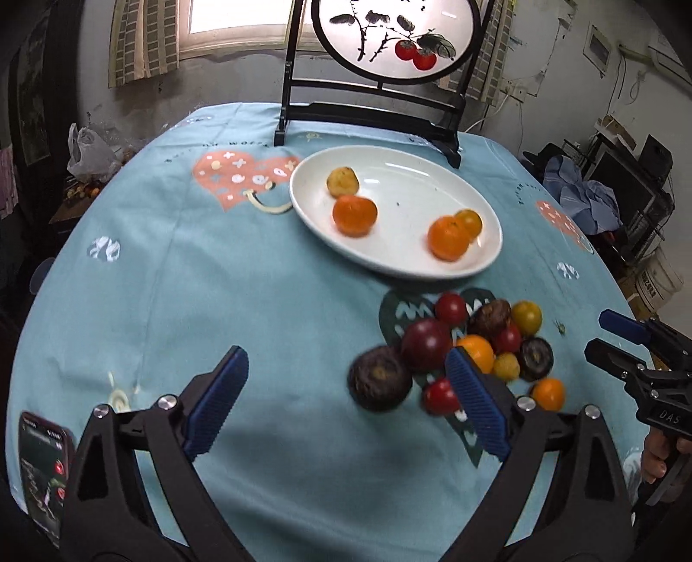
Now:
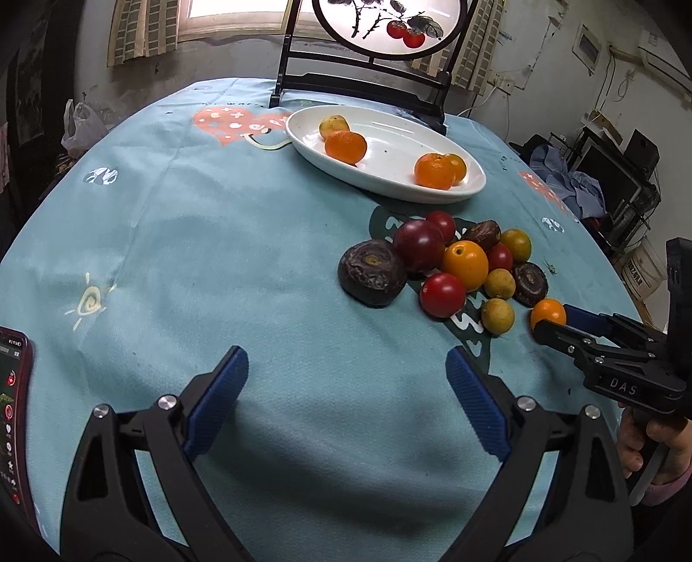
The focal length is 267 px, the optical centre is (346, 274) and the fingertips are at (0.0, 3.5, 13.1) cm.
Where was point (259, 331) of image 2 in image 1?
[277, 443]
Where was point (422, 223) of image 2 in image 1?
[431, 324]
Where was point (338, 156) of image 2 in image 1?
[348, 228]
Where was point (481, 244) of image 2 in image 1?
[489, 335]
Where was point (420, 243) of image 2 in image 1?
[428, 346]
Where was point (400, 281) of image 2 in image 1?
[406, 387]
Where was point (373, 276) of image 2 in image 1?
[380, 392]
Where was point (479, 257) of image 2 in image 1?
[485, 355]
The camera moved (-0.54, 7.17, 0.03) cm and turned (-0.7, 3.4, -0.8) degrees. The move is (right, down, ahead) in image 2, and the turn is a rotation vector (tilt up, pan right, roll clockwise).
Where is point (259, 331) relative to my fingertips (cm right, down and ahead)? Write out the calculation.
Same point in image 1: (277, 443)
Lens distortion: too large to triangulate
Depth by eye ≈ 13.9 cm
Right of the camera ≈ -4.8 cm
Down from the camera ≈ 3.2 cm
From the fingertips = (right, down, depth) - fingertips = (-4.8, 3.2, 13.9) - (0.0, 3.5, 13.1) = (-4.8, -0.3, 0.8) cm
Is that point where the fingertips would close? maybe
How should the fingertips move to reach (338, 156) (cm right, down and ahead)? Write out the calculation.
Same point in image 1: (348, 228)
Lens distortion: too large to triangulate
Depth by eye ≈ 25.2 cm
Right of the camera ≈ -0.7 cm
Down from the camera ≈ -12.0 cm
From the fingertips = (right, down, depth) - fingertips = (-0.7, -12.0, 25.2) - (0.0, 3.5, 13.1) = (-0.7, -15.5, 12.1) cm
Is that point where the fingertips would close? no
